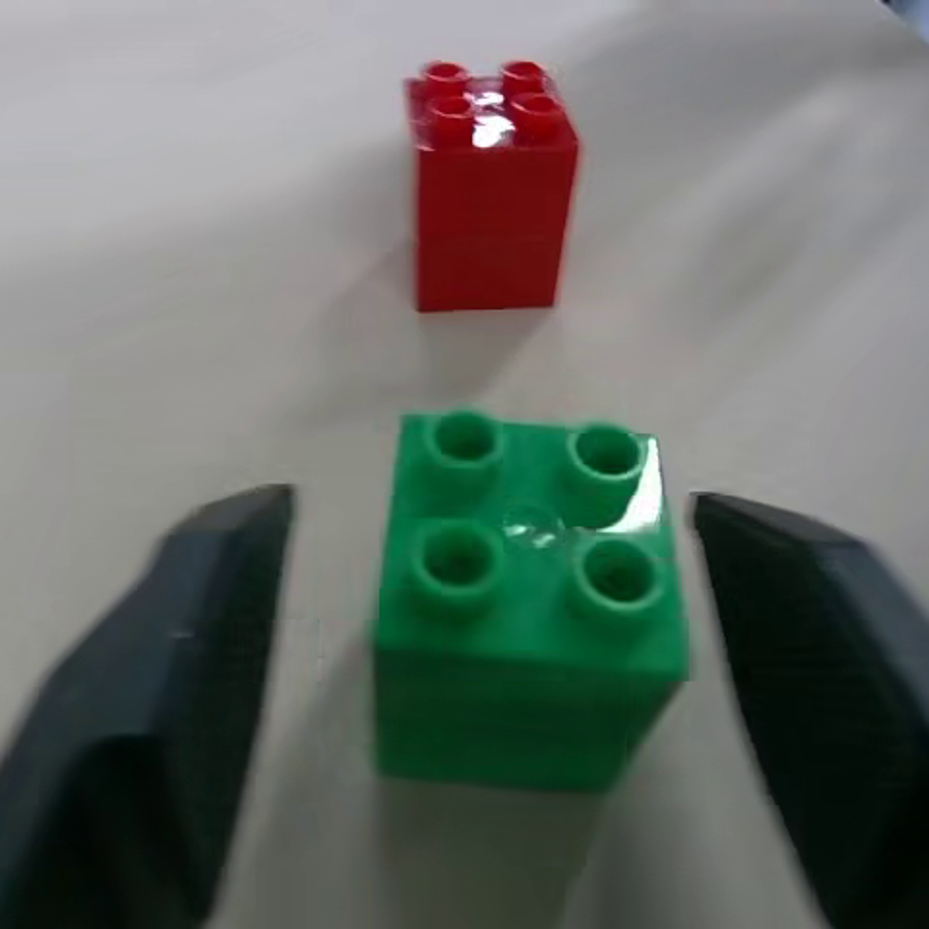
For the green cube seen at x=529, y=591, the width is 32 mm.
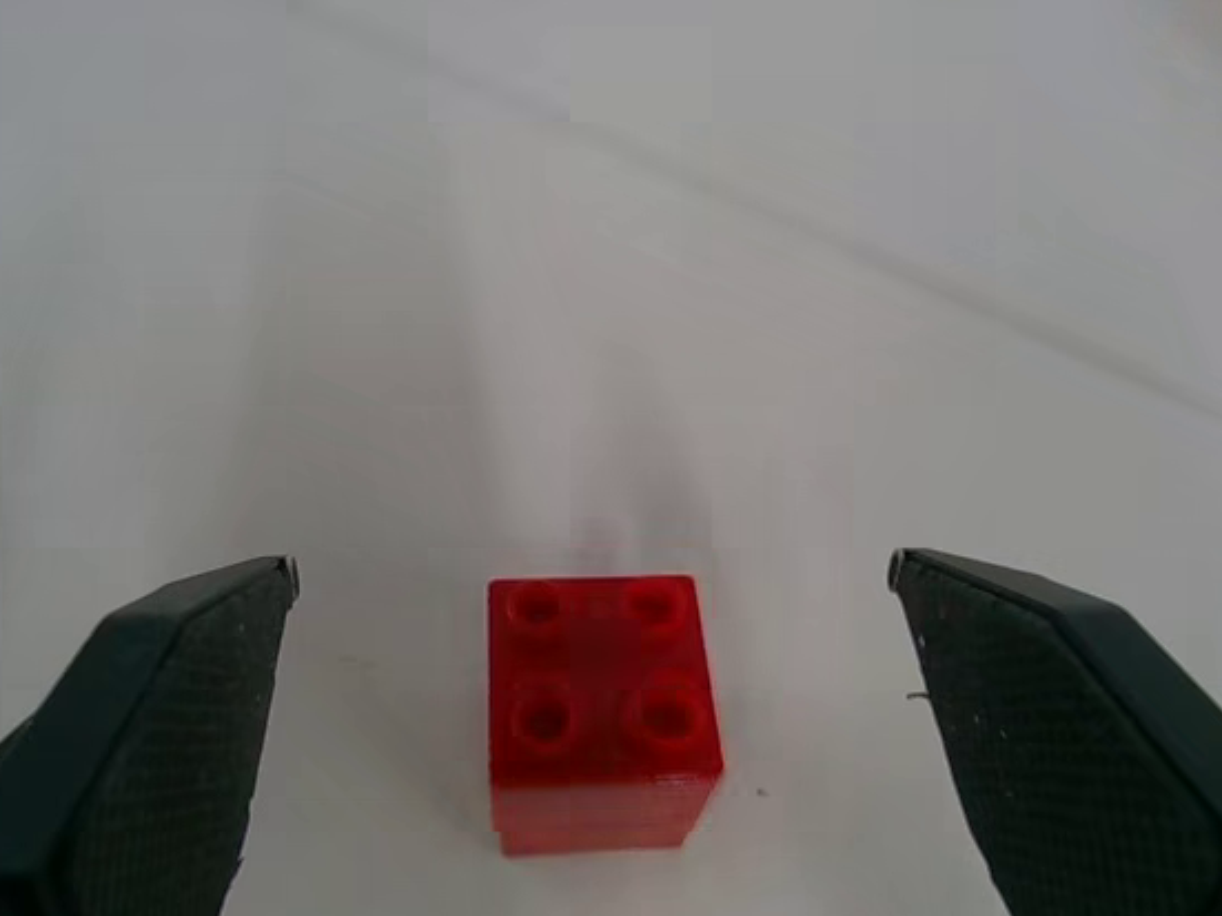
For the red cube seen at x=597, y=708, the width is 30 mm.
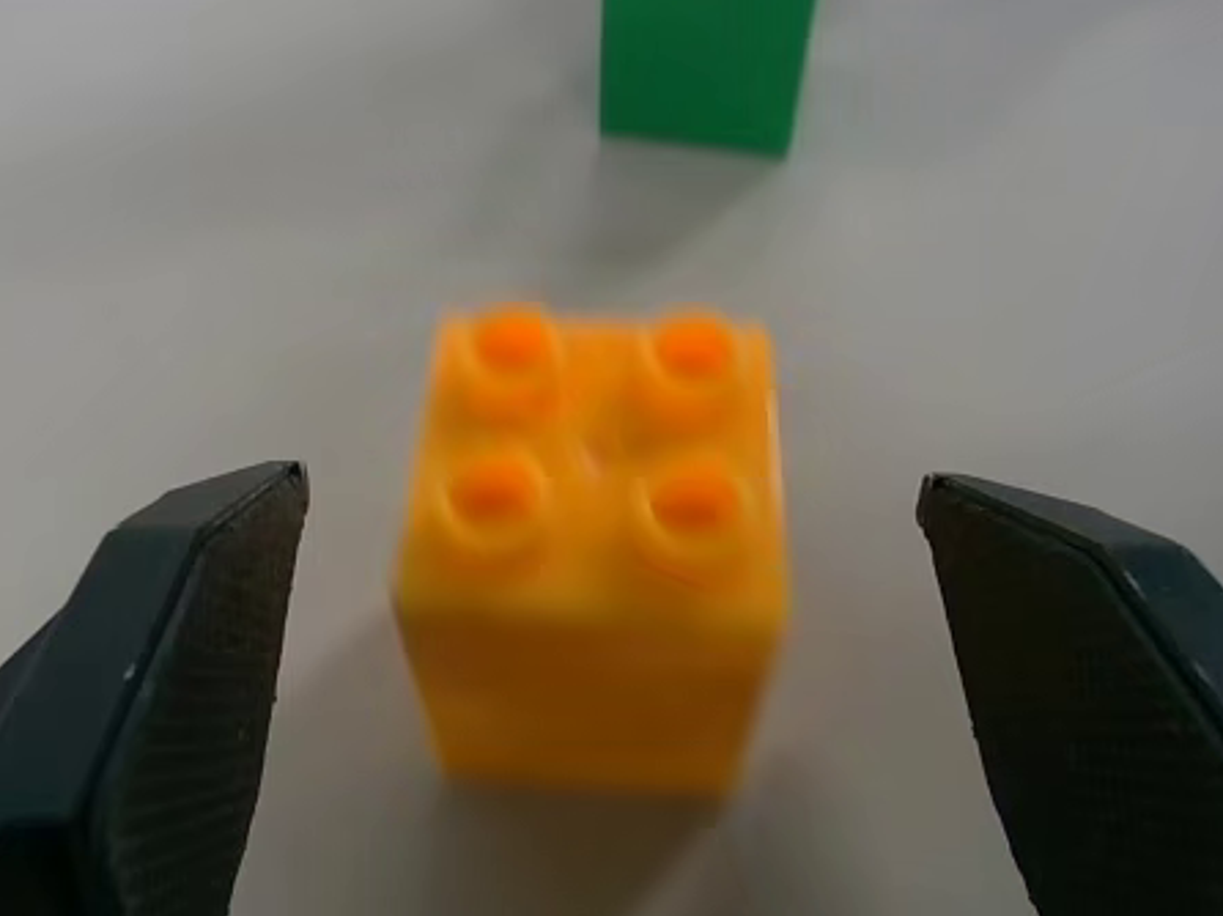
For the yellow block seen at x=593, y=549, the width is 29 mm.
